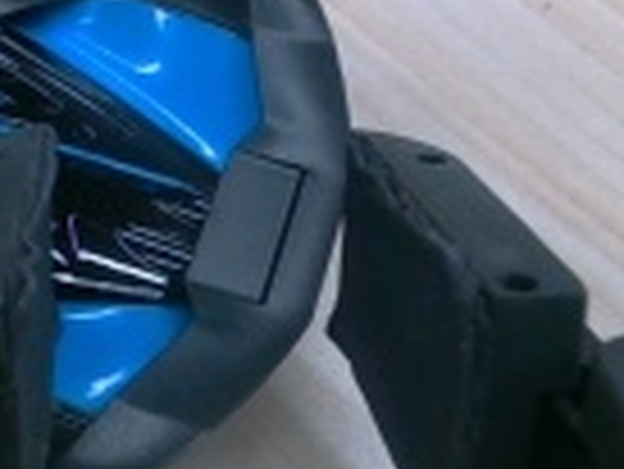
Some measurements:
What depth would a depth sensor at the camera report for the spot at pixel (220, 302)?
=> roughly 9.3 cm
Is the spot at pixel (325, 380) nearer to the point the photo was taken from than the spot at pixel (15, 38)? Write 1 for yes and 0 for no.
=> 0
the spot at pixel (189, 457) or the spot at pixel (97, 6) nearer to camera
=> the spot at pixel (97, 6)
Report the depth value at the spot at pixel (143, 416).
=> roughly 8.9 cm
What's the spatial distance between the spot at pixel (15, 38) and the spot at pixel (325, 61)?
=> roughly 3.3 cm
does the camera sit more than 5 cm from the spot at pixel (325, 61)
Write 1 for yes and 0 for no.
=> 1
